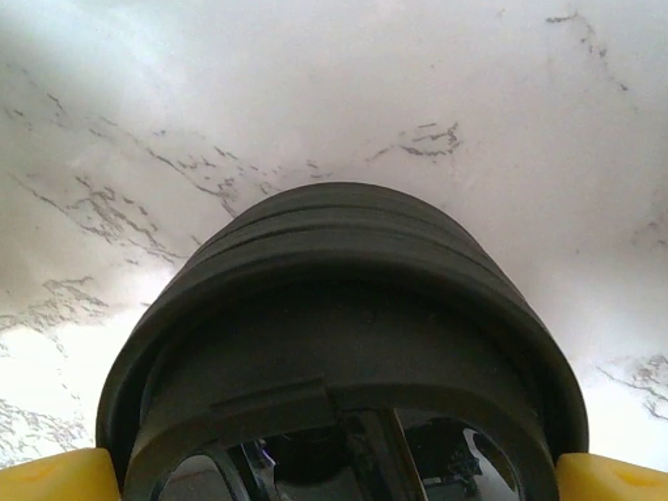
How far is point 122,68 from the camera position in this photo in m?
0.121

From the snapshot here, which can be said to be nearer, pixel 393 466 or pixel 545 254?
pixel 393 466

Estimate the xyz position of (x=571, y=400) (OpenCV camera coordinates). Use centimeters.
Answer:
(4.2, 2.6, 8.9)

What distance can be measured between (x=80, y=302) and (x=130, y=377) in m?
0.063

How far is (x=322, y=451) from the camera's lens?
76mm

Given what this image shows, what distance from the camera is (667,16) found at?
4.42 inches

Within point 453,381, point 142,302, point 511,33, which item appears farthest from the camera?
point 142,302

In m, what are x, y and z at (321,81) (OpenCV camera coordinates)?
(-0.003, -0.038, 0.120)

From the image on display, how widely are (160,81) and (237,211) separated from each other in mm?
35

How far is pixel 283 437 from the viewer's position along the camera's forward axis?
0.075 metres

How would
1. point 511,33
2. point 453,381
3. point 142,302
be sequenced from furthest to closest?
point 142,302
point 511,33
point 453,381

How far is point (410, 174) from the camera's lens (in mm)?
124

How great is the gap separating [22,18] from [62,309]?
7.2 centimetres

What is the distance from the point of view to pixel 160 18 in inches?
4.63

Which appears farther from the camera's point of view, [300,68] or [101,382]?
[101,382]

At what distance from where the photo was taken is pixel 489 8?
0.373ft

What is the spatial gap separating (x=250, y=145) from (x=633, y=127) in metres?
0.088

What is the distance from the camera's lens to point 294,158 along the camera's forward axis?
4.91 inches

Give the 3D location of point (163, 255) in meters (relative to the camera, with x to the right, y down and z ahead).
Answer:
(-0.044, 0.001, 0.133)

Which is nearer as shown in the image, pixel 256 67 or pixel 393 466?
pixel 393 466

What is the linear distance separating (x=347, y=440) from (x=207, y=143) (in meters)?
0.080

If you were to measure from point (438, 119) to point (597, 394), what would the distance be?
0.086 metres

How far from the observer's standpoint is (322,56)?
11.8cm
